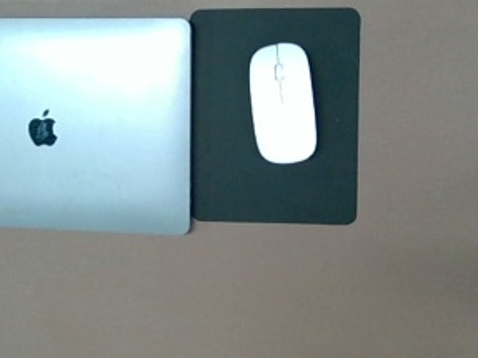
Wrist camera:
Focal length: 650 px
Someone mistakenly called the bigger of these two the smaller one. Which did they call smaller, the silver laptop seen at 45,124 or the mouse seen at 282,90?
the silver laptop
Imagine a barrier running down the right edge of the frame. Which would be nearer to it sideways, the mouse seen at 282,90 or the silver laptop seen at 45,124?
the mouse
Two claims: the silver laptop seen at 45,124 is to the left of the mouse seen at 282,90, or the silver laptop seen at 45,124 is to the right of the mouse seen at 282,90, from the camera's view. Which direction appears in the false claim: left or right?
right
